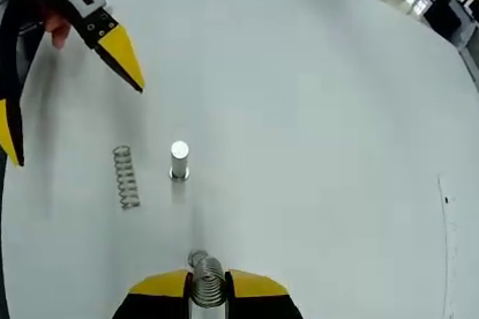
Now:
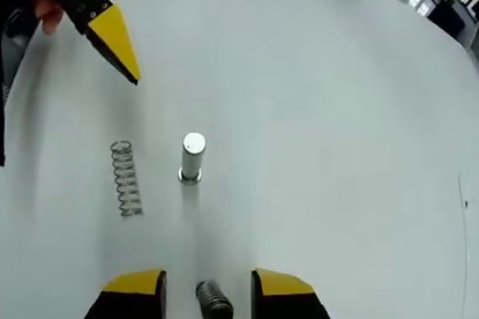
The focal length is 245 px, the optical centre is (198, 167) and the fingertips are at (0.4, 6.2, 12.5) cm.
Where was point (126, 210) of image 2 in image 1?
[126, 203]
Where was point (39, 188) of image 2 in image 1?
[52, 188]
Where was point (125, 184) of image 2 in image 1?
[125, 182]
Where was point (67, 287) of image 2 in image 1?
[77, 273]
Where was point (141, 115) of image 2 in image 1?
[140, 120]
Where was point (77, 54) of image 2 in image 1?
[85, 64]
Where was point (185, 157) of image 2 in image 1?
[173, 161]
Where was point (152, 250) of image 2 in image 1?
[148, 239]
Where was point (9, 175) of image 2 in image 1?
[25, 175]
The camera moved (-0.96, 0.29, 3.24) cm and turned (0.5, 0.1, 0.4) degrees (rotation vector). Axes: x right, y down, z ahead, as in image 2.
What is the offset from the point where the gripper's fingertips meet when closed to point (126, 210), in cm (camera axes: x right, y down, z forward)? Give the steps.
Same point in image 1: (126, 203)
Lens distortion: small
With the camera's turn undone = (126, 203) rotated by (-0.5, -0.1, -0.4) degrees = (126, 206)
Parallax in y = 206 - 210 = -4 px, too small to triangulate
Depth ~ 16.5 cm
Right of the camera ~ -5.1 cm
Down from the camera ~ 3.0 cm
Offset = (right, down, depth) - fingertips = (-5.1, 3.0, 16.5) - (0.4, 6.2, 12.5) = (-5.5, -3.2, 4.0) cm
Would the fingertips close on that exact spot? no
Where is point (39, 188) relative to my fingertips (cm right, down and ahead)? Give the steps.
Same point in image 1: (52, 188)
Lens distortion: too large to triangulate
Depth ~ 16.4 cm
Right of the camera ~ -12.6 cm
Down from the camera ~ 1.7 cm
Offset = (right, down, depth) - fingertips = (-12.6, 1.7, 16.4) - (0.4, 6.2, 12.5) = (-13.0, -4.5, 3.9) cm
Would the fingertips close on that exact spot? no
